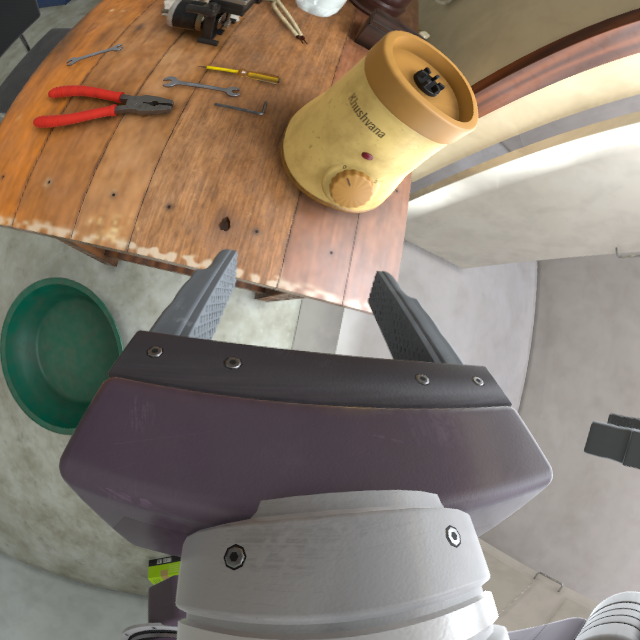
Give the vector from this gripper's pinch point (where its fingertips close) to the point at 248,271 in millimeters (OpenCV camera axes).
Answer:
(-78, -32, 161)

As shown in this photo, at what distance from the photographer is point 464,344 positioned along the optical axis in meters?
1.61

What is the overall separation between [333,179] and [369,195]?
4.8 centimetres

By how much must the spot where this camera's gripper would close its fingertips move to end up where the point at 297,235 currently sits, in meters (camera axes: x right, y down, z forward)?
(-0.020, -0.083, 0.185)

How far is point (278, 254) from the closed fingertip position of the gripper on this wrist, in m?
0.19

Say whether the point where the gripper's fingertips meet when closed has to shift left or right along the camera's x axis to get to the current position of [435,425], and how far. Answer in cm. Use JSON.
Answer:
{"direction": "right", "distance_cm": 3.6}

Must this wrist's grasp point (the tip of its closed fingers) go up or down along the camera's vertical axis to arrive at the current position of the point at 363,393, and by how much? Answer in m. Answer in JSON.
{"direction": "down", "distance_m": 0.045}

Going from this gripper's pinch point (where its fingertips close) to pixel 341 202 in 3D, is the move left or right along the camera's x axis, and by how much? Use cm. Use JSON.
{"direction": "right", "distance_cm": 3.5}

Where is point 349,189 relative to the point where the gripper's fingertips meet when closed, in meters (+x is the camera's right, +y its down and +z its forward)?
(0.044, -0.125, 0.131)

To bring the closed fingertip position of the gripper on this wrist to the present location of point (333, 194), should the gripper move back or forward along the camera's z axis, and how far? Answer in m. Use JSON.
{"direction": "forward", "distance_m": 0.139}

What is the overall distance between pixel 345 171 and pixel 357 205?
49 millimetres

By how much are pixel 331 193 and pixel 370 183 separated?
48 millimetres

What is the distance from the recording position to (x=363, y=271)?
0.41 m

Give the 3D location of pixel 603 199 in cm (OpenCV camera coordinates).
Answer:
(84.9, -36.1, 51.4)

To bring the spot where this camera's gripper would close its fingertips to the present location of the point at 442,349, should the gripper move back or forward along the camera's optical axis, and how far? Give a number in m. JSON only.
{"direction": "back", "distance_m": 0.072}

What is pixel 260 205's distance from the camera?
13.65 inches

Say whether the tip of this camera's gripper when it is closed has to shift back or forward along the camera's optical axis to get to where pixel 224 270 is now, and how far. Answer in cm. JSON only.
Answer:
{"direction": "back", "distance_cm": 4.2}

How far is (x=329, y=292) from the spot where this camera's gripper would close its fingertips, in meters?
0.21

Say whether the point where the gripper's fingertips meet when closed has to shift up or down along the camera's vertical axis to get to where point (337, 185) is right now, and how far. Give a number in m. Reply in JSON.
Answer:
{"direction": "up", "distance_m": 0.128}

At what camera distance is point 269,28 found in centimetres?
32.7
